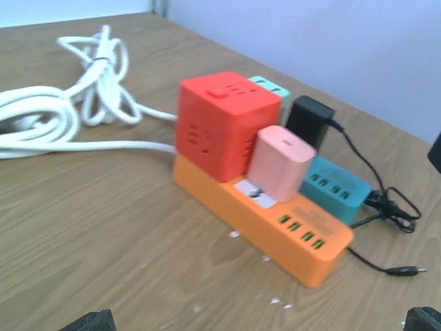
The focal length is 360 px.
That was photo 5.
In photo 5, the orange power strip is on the right.
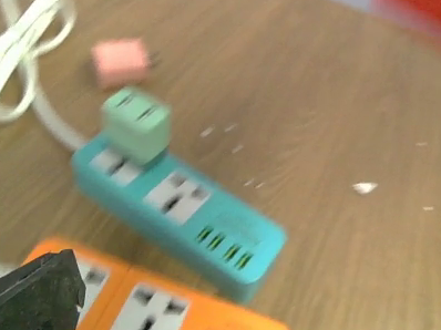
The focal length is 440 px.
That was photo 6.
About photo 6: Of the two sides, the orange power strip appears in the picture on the left.
